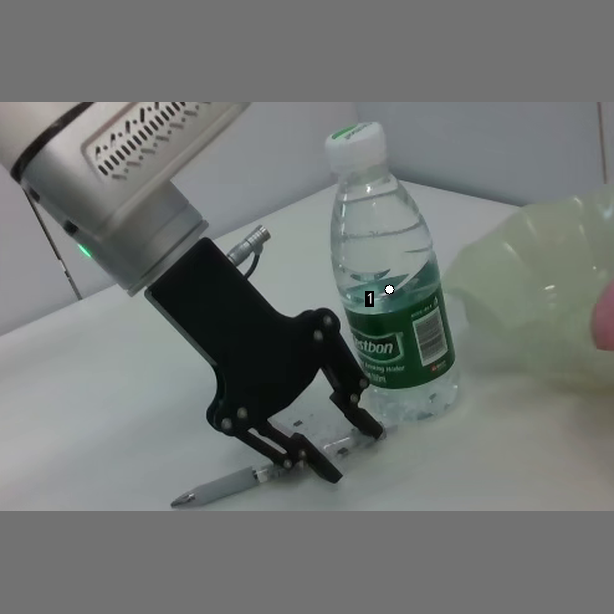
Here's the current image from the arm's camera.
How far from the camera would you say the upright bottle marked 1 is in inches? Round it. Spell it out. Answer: Seventeen inches.
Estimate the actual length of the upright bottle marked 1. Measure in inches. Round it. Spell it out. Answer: Seven inches.
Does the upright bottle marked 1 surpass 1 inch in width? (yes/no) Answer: Yes.
